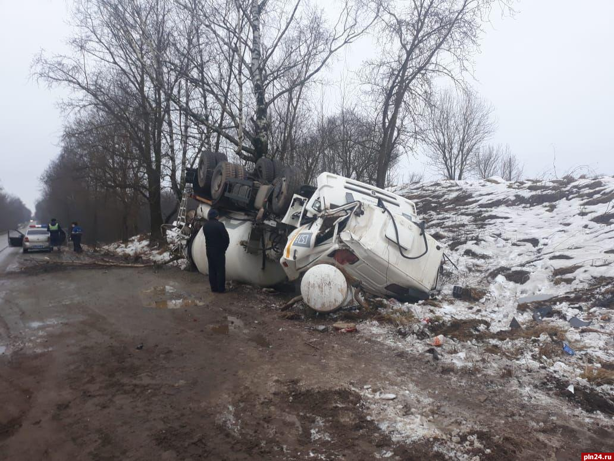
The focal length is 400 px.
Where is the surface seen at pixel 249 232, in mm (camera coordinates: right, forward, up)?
(-1196, 8344, -43)

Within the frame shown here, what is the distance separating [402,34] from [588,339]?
10.4m

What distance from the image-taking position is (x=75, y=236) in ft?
60.9

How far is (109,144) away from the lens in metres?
19.0

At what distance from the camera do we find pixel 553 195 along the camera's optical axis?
11312 mm

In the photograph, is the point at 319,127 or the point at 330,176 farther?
the point at 319,127

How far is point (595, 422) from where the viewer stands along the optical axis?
3061 mm

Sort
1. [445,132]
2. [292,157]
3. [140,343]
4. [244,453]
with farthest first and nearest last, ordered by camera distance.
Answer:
[445,132]
[292,157]
[140,343]
[244,453]

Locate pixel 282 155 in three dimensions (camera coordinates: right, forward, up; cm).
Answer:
(-96, 1603, 301)

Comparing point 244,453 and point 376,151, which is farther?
point 376,151

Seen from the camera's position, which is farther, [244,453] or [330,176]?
[330,176]

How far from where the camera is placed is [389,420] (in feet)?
10.2

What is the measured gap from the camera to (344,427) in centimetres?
302

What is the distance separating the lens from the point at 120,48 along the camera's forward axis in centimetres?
1641

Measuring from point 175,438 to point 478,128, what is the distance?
98.5ft

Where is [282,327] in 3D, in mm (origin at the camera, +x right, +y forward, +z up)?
(-347, 5629, -1368)

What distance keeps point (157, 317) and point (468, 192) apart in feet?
39.5

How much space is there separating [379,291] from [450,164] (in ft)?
82.8

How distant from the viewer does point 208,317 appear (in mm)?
6156

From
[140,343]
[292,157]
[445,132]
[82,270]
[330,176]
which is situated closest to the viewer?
[140,343]

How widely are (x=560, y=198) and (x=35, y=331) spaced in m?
12.1

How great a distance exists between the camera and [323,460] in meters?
2.64

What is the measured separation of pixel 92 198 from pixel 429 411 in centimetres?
4061
